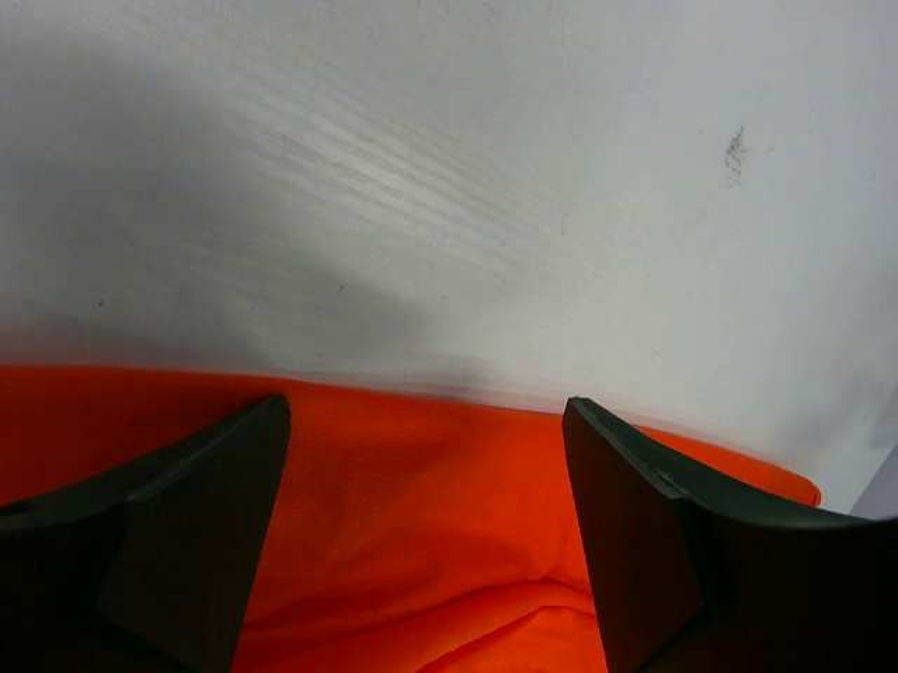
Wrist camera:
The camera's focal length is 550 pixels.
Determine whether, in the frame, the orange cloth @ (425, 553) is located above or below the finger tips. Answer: below
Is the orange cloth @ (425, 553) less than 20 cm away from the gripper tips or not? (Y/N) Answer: Y
